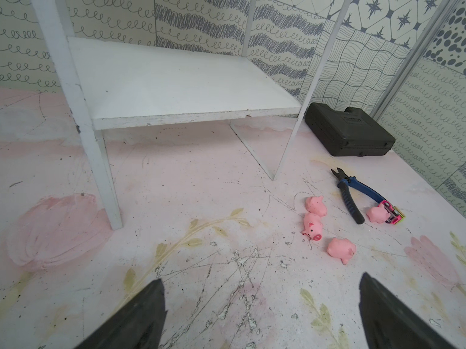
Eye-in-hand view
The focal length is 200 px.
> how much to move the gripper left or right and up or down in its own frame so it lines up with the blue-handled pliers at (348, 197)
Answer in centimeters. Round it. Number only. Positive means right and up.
[19, -15]
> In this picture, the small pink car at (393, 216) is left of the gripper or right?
right
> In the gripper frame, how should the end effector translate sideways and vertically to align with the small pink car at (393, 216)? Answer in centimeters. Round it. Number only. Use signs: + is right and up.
[28, -18]
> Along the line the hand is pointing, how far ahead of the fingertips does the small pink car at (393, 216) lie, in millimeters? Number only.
291
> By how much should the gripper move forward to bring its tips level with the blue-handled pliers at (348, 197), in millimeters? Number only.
316
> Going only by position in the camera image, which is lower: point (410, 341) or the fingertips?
point (410, 341)
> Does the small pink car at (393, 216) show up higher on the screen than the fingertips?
yes
